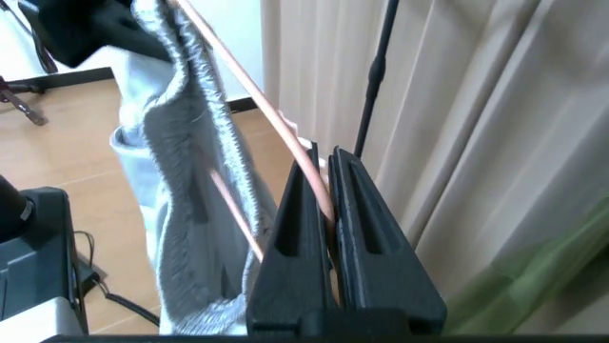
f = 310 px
- What's the range from the camera to point (341, 80)?
(A) 224.5 cm
(B) 107.5 cm
(C) 24.7 cm
(D) 51.5 cm
- (B) 107.5 cm
- Depth reading at point (342, 139)?
(A) 126.0 cm
(B) 41.1 cm
(C) 220.8 cm
(D) 72.0 cm
- (A) 126.0 cm
- Is point (346, 50) further back in the scene than point (572, 92)?
(A) Yes
(B) No
- (A) Yes
- what depth is point (365, 22) at
(A) 90.7 cm
(B) 215.8 cm
(C) 139.9 cm
- (A) 90.7 cm
- distance from point (365, 22) to point (341, 80)?
(A) 21.4 cm
(B) 8.3 cm
(C) 34.5 cm
(D) 13.3 cm
- (A) 21.4 cm
- whats closer to the camera point (355, 13) or point (119, 311)
(A) point (355, 13)
(B) point (119, 311)
- (A) point (355, 13)
- How far is point (572, 92) away from point (346, 50)?
(A) 29.1 cm
(B) 61.6 cm
(C) 13.7 cm
- (B) 61.6 cm
